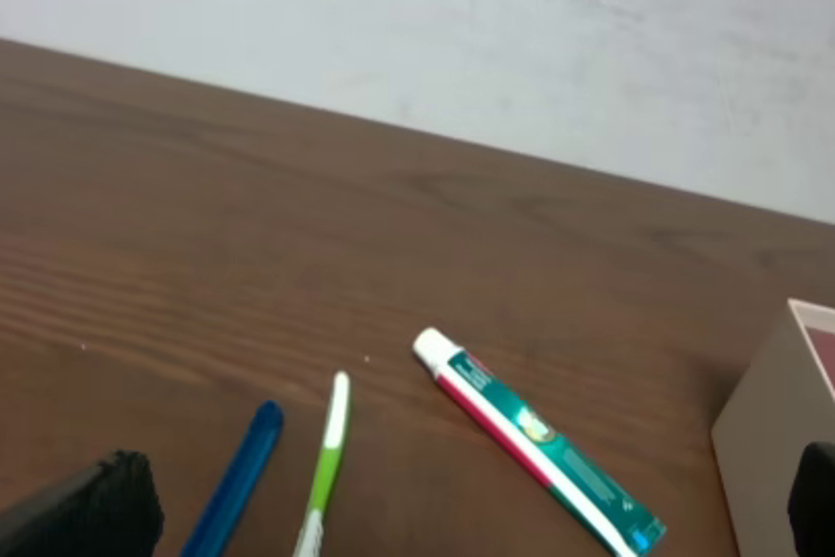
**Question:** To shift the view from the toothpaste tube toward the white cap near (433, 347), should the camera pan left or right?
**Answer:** left

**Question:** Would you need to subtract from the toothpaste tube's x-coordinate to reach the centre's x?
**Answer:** yes

